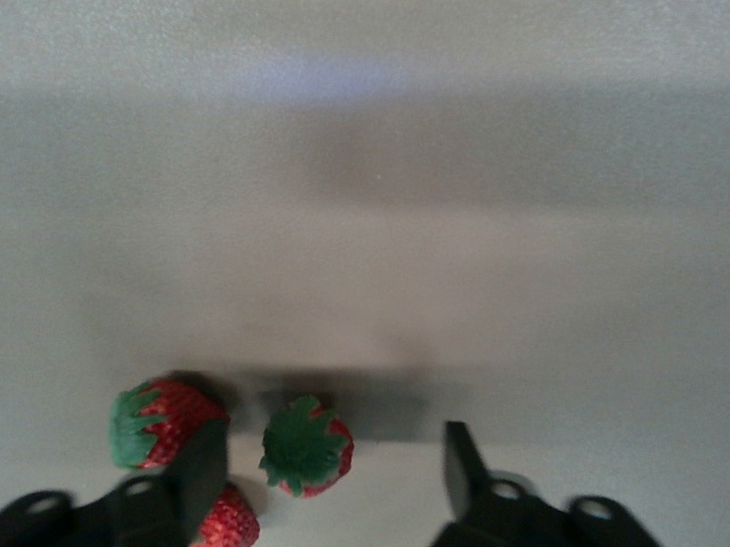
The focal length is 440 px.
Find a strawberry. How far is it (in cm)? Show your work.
Location: (308, 443)
Endpoints: (267, 473), (342, 424)
Span in the image = sqrt((342 - 267)^2 + (473 - 424)^2) = 90 px
Real span: about 2.9 cm
Distance from the camera = focal length * real span / span in the image = 440 * 2.9 / 90 = 14.2 cm
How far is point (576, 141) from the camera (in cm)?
12.1
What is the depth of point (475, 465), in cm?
12.2
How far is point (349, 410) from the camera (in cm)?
16.4
